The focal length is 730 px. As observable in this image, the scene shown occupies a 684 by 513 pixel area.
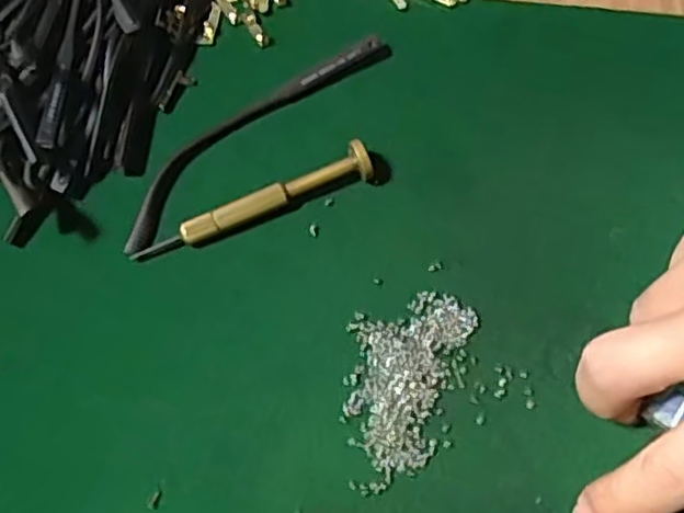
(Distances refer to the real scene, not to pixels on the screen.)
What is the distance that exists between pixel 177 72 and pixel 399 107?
0.305ft

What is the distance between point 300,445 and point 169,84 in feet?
0.511

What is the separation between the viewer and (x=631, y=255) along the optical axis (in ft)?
0.852

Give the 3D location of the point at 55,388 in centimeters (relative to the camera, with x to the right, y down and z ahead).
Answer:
(-9.9, 4.6, 25.2)

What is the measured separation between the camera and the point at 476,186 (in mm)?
278

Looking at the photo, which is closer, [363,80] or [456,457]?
[456,457]

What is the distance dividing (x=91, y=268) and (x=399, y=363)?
119 millimetres

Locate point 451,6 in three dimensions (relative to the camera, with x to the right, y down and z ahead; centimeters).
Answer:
(4.7, -10.8, 31.2)

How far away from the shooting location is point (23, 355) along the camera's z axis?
0.848 ft

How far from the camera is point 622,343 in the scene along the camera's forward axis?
0.199 m

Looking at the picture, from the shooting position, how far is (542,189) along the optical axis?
27.5 cm

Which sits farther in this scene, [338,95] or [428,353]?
[338,95]

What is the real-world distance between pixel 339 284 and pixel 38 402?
11.2 cm

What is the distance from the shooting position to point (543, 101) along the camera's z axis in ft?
0.953

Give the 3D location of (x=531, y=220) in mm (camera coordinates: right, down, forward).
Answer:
(70, -13, 270)

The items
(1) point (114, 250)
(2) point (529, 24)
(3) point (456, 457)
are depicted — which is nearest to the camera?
(3) point (456, 457)

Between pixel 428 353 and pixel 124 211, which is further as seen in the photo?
pixel 124 211

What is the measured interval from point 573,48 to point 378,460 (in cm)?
18.4

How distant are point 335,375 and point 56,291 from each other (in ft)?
0.356

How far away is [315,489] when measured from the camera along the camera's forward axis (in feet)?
0.770

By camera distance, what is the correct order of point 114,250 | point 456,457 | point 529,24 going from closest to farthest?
point 456,457 < point 114,250 < point 529,24

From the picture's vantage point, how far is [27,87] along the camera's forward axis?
0.924ft

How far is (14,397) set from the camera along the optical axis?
25.3 centimetres
